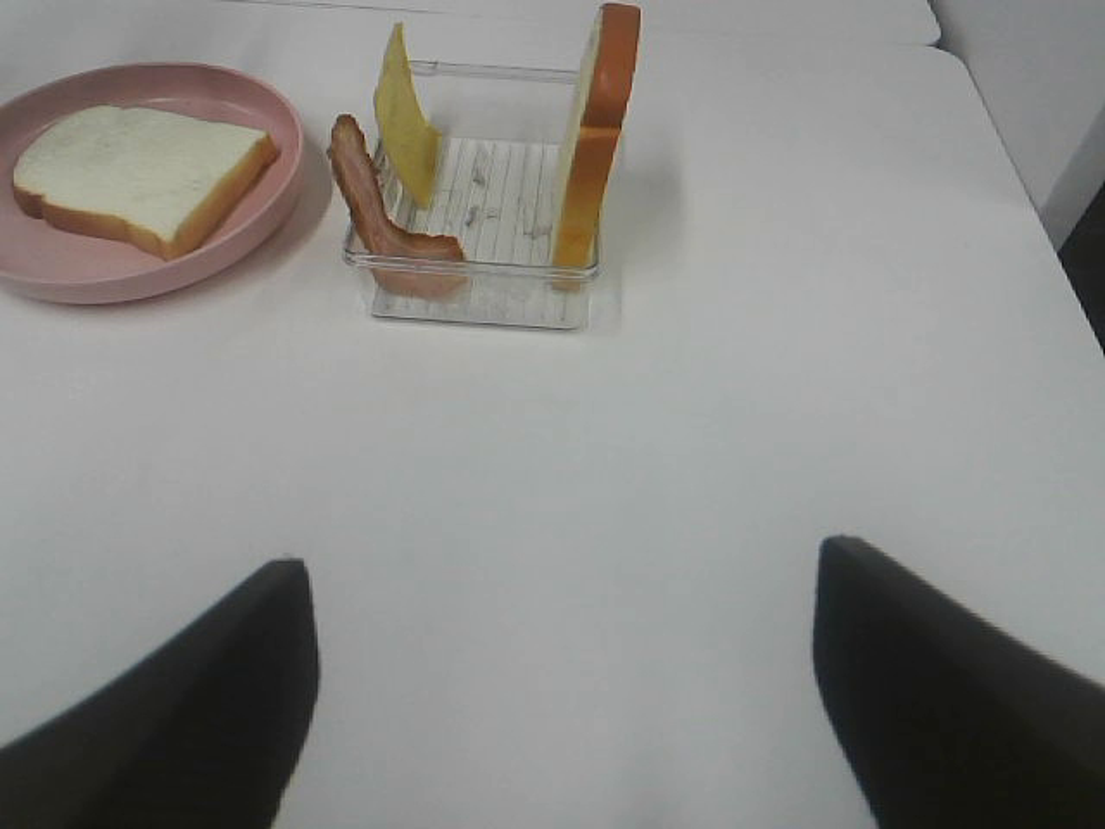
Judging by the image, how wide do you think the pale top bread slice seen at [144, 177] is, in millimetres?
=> 133 millimetres
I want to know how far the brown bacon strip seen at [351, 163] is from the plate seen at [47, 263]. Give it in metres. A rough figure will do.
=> 0.19 metres
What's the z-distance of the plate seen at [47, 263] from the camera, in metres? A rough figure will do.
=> 0.49 metres
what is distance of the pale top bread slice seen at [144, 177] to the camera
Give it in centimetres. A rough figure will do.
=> 50 centimetres
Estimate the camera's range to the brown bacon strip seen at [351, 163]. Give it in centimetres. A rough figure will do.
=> 44 centimetres
